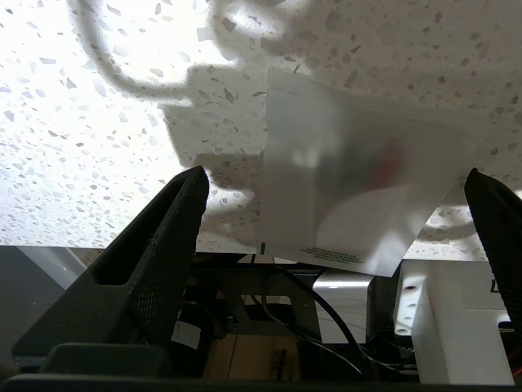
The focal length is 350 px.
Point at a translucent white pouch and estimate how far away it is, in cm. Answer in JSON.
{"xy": [367, 158], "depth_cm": 11.8}
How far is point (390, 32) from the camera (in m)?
0.09
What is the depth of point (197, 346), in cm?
34.4
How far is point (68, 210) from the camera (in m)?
0.17
